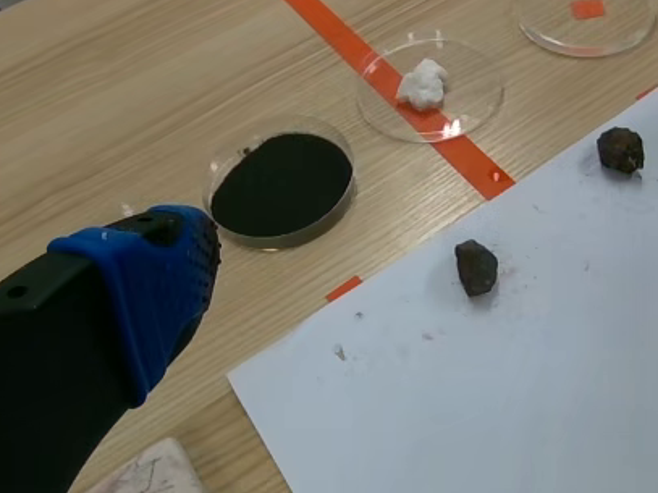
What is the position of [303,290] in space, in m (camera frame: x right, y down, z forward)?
(-0.013, 0.022, 0.332)

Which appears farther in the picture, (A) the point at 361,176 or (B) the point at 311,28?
(B) the point at 311,28

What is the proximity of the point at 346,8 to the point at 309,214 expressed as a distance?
0.598 ft

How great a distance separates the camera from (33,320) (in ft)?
0.256

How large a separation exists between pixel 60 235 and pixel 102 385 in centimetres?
31.7

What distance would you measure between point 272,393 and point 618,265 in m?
0.180

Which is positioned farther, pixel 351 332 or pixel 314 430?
pixel 351 332

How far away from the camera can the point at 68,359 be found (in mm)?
85

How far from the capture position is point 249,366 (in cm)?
31.4

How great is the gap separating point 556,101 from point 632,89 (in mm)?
47

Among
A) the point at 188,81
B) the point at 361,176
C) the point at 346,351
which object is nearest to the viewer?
the point at 346,351

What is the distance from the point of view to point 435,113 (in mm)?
382

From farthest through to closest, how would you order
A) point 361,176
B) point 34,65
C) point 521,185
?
1. point 34,65
2. point 361,176
3. point 521,185

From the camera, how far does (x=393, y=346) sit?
0.305 meters

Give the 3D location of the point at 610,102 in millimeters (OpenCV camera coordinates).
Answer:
(168, -86, 361)

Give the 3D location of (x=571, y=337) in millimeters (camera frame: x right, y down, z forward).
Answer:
(114, 43, 289)

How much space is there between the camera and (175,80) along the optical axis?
17.38 inches

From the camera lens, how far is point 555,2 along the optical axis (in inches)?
16.40

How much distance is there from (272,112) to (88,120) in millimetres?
125

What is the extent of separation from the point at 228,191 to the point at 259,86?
0.088 metres

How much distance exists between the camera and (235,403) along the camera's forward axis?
0.306 metres

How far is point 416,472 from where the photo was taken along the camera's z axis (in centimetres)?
27.2

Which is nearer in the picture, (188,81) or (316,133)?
(316,133)
